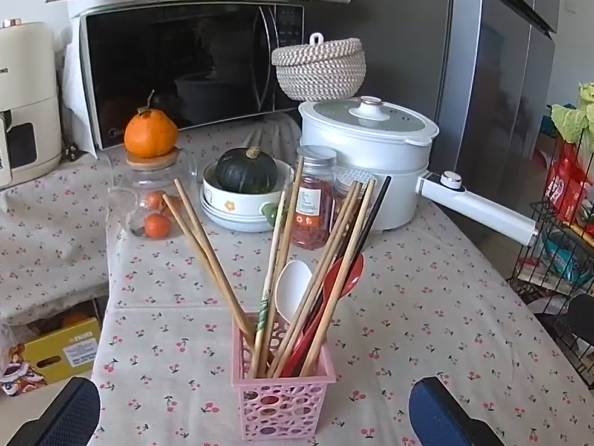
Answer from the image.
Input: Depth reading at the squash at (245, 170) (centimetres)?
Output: Maybe 56.2 centimetres.
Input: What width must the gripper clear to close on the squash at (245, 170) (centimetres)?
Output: The squash at (245, 170): about 9.9 centimetres.
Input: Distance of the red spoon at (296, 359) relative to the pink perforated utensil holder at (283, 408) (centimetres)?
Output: Estimated: 4.4 centimetres.
